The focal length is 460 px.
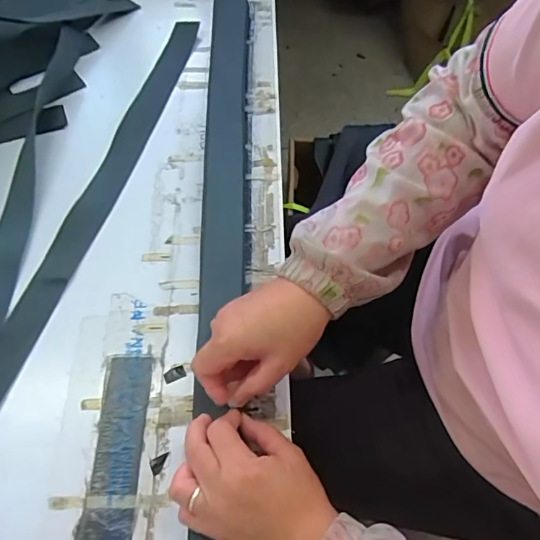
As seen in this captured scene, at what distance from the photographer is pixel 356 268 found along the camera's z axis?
13.45 inches

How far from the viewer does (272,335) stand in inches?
13.47

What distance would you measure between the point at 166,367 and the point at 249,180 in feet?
0.77

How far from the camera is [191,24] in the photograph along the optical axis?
0.67 meters

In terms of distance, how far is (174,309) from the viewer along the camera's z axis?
468 mm

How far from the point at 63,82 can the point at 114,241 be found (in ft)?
0.84

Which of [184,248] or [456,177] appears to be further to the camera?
[184,248]

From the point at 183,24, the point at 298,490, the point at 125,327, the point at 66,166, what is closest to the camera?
the point at 298,490

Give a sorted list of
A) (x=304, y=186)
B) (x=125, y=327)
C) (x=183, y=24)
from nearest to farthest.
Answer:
(x=125, y=327) < (x=183, y=24) < (x=304, y=186)

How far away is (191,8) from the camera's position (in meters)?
0.69

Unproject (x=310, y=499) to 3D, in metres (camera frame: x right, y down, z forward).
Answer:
(0.029, 0.167, 0.326)

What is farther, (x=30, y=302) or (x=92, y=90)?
(x=92, y=90)

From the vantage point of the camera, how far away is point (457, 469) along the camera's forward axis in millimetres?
421

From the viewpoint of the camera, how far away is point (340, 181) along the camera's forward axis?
3.726 feet

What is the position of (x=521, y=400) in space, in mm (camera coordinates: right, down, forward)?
(160, 83, 285)

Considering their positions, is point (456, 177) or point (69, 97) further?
point (69, 97)

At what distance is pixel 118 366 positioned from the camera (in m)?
0.44

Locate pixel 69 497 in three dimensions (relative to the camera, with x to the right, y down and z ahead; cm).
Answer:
(-16.9, 19.2, 38.5)

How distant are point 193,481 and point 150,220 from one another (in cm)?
28.8

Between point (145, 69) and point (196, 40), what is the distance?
8.8 cm

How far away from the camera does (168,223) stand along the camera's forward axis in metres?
0.52

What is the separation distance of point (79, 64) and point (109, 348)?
0.40 metres

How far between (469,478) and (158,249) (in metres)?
0.39
